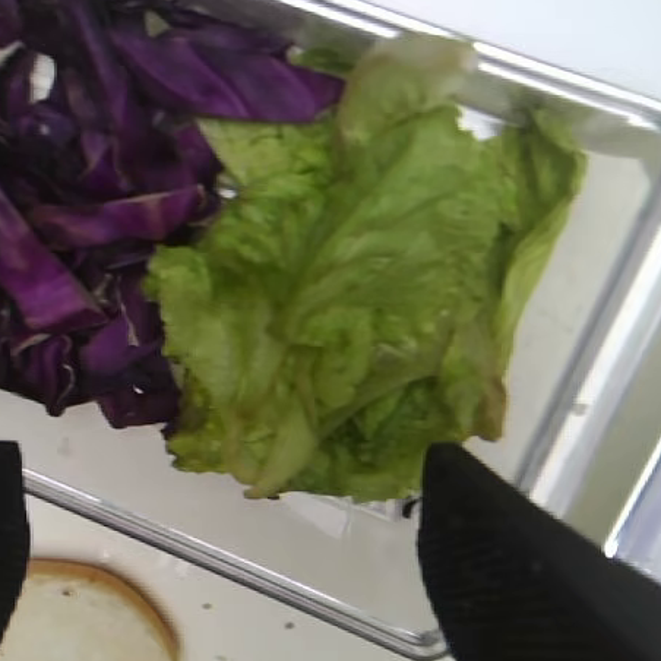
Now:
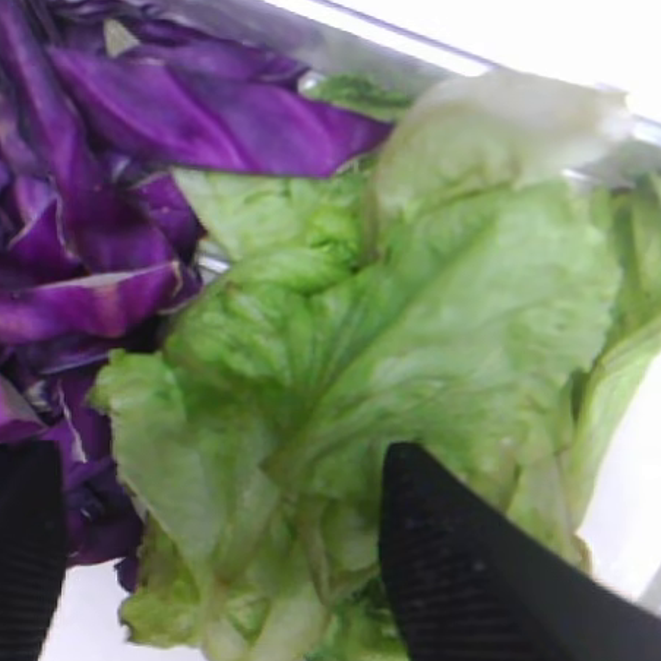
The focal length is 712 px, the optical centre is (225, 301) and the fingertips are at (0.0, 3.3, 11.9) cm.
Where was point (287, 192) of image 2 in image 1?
[280, 135]
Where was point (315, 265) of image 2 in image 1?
[301, 186]
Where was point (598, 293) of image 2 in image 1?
[486, 186]
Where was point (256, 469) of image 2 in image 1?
[263, 335]
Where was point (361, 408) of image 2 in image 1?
[333, 275]
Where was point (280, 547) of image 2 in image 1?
[282, 396]
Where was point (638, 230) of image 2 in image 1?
[535, 158]
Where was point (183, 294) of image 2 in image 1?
[207, 211]
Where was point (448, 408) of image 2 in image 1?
[396, 281]
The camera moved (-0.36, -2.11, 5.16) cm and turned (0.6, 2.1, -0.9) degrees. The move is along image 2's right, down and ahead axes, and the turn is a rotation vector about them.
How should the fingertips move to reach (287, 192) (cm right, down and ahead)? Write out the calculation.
Match in image 1: (280, 135)
Lens distortion: small
Corrected for the turn = (280, 135) rotated by (-0.6, -2.1, 0.9) degrees = (256, 144)
Shift in y = 144 - 192 = -48 px
Pixels from centre = 144 - 301 = -157 px
Depth = (focal length * move down - pixels from centre * move ahead) / shift = (712 * (-2.11) - (-157) * 5.16) / (-48) = (-1502.32 - (-810.12)) / (-48) = -692.2 / (-48) = 14.4 cm
Right of the camera = (x - centre x) * depth / focal length = (287 - 225) * 14.4 / 712 = 1.3 cm
Down from the camera = (y - centre y) * depth / focal length = (192 - 301) * 14.4 / 712 = -2.2 cm
From the fingertips = (right, down, depth) - fingertips = (1.3, -2.2, 14.4) - (0.0, 3.3, 11.9) = (1.3, -5.5, 2.5) cm
Is that point where the fingertips would close? no
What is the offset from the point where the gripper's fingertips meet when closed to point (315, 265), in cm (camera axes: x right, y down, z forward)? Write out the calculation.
Match in image 1: (301, 186)
Lens distortion: small
Corrected for the turn = (301, 186) rotated by (-0.6, -2.1, 0.9) degrees = (276, 195)
Shift in y = 195 - 265 = -70 px
Pixels from centre = 195 - 301 = -106 px
Depth = (focal length * move down - pixels from centre * move ahead) / shift = (712 * (-2.11) - (-106) * 5.16) / (-70) = (-1502.32 - (-546.96)) / (-70) = -955.36 / (-70) = 13.6 cm
Right of the camera = (x - centre x) * depth / focal length = (315 - 225) * 13.6 / 712 = 1.7 cm
Down from the camera = (y - centre y) * depth / focal length = (265 - 301) * 13.6 / 712 = -0.7 cm
From the fingertips = (right, down, depth) - fingertips = (1.7, -0.7, 13.6) - (0.0, 3.3, 11.9) = (1.7, -4.0, 1.7) cm
Is that point where the fingertips would close? no
